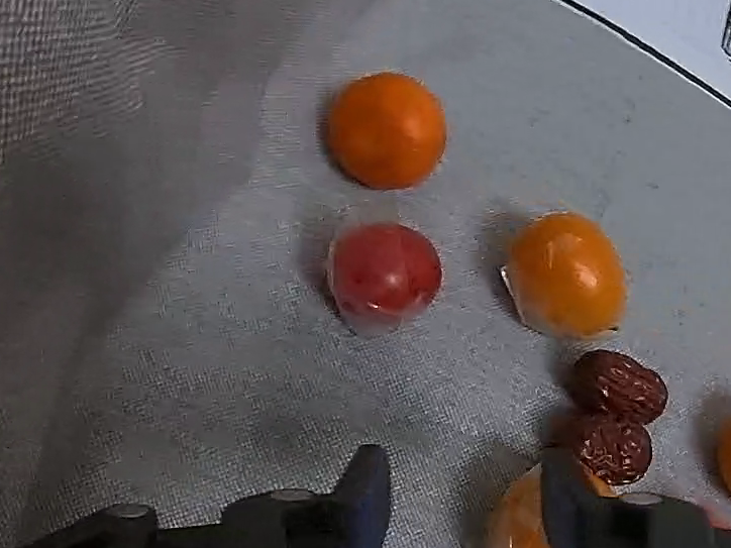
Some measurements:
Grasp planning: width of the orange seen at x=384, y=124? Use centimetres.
About 3.9 cm
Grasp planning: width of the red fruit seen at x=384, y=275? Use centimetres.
About 3.4 cm
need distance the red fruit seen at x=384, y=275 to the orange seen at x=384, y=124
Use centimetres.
About 5.1 cm
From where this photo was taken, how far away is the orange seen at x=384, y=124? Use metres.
About 0.232 m
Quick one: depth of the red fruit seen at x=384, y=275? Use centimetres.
About 21.4 cm
